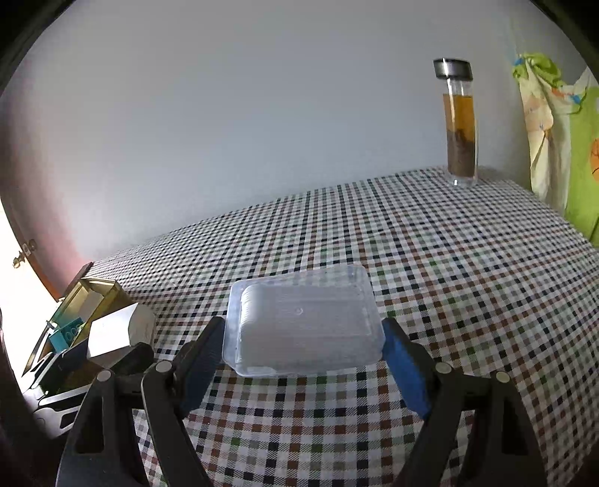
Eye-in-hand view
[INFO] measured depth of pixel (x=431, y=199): 28.8 cm
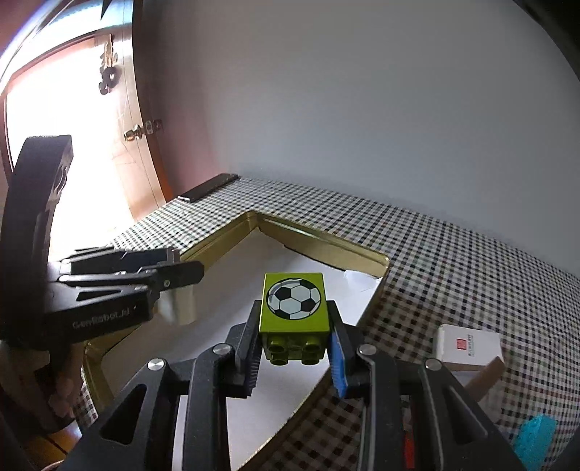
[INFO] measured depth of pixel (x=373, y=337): 18.9 cm
